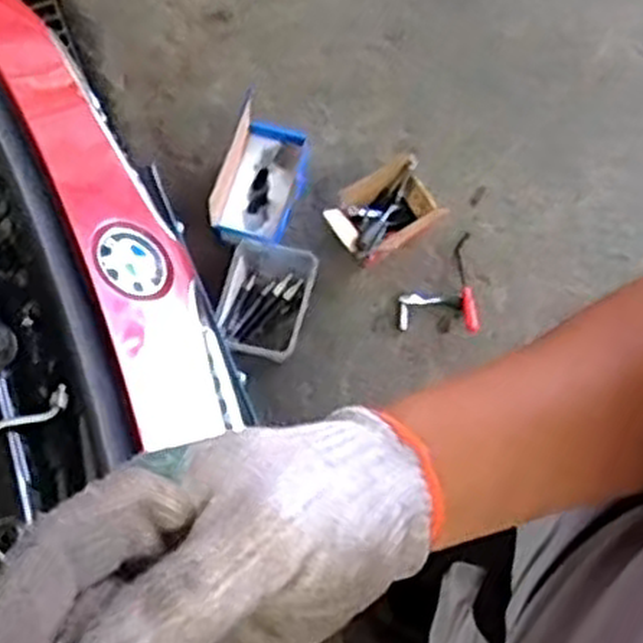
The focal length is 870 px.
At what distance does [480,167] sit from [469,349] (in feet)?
1.090

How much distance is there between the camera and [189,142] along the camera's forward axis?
161.5 cm

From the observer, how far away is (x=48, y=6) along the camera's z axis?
5.349ft

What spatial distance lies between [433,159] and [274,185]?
0.297 m

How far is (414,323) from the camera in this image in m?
1.536

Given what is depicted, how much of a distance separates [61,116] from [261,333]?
65.9cm

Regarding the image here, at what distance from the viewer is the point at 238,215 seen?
1.524 meters

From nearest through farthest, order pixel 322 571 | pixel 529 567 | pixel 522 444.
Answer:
pixel 322 571 → pixel 522 444 → pixel 529 567

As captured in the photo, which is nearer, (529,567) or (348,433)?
(348,433)

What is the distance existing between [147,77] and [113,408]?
0.999m

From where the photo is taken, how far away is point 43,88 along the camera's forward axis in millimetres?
917

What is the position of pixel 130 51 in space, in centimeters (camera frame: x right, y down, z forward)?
(-36.6, -51.5, 162.3)

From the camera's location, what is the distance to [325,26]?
5.633 ft

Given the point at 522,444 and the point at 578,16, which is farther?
the point at 578,16

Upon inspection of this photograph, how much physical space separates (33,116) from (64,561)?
2.382ft

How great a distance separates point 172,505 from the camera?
0.284 metres

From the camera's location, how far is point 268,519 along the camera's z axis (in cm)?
27.1

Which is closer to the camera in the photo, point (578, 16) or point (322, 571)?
point (322, 571)

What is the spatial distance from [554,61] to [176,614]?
5.041 feet

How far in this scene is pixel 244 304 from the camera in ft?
4.934

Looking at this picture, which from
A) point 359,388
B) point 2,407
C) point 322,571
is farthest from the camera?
point 359,388

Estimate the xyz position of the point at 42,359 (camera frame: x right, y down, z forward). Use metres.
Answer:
(-0.275, 0.037, 0.839)

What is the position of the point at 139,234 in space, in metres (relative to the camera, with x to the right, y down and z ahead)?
(-0.194, -0.093, 0.908)
